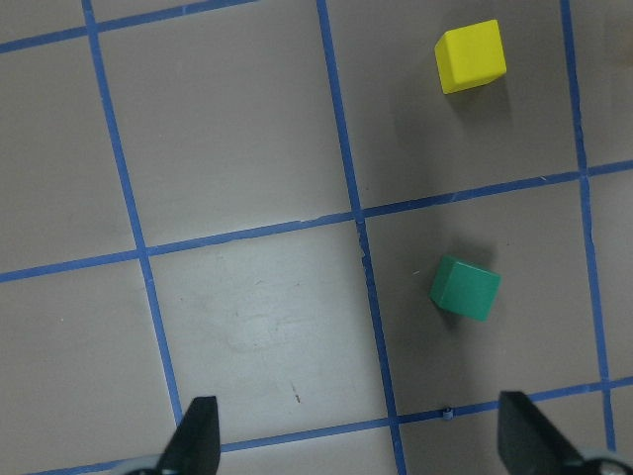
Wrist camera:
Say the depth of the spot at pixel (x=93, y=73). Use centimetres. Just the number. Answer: 47.7
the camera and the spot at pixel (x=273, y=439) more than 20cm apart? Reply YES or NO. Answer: YES.
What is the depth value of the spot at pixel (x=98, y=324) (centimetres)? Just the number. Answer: 51.0
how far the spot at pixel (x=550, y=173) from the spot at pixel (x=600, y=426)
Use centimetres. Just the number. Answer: 29.2
